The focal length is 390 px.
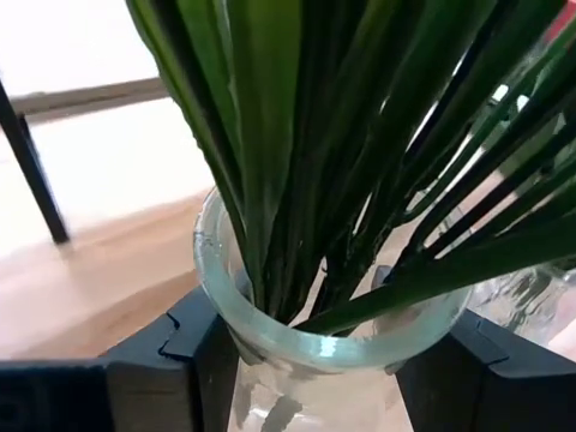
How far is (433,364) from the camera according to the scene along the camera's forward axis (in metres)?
0.075

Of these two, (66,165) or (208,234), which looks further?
(66,165)

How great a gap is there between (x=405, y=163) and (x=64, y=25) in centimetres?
37.7

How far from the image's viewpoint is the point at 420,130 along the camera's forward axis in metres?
0.061

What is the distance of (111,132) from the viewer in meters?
0.484

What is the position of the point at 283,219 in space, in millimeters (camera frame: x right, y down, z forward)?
(-1, 1, 69)

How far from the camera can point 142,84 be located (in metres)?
0.298

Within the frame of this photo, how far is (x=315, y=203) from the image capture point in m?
0.066

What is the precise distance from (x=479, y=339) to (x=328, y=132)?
44 millimetres

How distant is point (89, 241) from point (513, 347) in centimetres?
37.4

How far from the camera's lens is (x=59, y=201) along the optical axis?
1.292ft

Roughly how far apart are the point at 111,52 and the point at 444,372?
1.099 feet

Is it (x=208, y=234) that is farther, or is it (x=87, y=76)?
(x=87, y=76)

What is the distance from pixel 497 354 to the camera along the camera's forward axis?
63 millimetres

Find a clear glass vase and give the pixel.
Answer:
(317, 349)

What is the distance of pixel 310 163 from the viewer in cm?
6.1

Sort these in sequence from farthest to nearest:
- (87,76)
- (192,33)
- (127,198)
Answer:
(127,198)
(87,76)
(192,33)

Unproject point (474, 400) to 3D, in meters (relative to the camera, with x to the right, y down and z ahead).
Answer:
(0.030, 0.030, 0.062)
